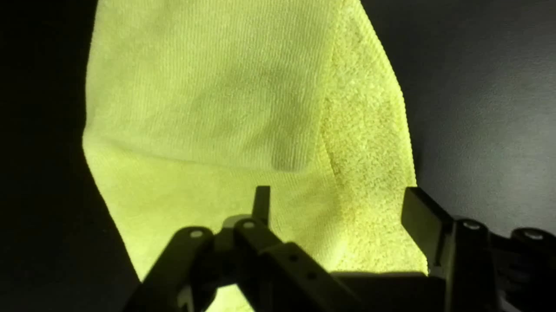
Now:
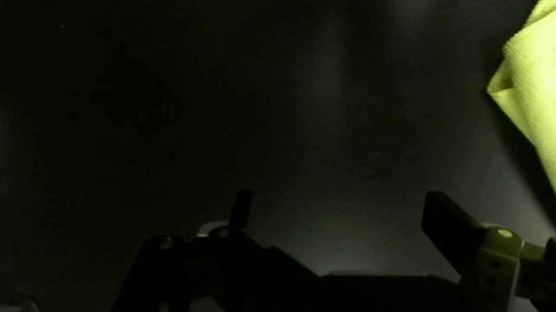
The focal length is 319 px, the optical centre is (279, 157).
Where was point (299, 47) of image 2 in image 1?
out of view
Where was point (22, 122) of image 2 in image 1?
out of view
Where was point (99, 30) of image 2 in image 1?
out of view
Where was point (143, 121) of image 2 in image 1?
out of view
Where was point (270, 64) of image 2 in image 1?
out of view
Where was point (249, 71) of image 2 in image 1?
out of view
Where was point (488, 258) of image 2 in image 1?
on the gripper
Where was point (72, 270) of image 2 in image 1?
out of view
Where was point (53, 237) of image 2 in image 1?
out of view
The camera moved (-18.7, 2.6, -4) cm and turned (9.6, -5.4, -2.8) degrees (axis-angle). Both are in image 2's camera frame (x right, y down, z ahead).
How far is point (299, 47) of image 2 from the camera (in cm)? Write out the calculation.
Same point in image 1: out of view, so can't triangulate
Depth by eye ≈ 29.3 cm
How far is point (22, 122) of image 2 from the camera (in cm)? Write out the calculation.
Same point in image 1: out of view, so can't triangulate
Depth by eye ≈ 41.8 cm
